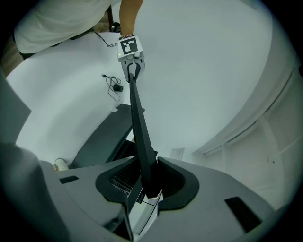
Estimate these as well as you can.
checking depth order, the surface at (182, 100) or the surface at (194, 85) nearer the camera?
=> the surface at (194, 85)
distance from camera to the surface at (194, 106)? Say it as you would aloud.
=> one hundred twenty-one centimetres
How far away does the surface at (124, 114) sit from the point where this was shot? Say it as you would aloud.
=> fifty-three centimetres
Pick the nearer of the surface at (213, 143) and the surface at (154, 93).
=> the surface at (154, 93)
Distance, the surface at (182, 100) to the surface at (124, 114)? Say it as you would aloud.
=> one hundred nine centimetres
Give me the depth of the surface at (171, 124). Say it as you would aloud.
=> one hundred eighty-two centimetres
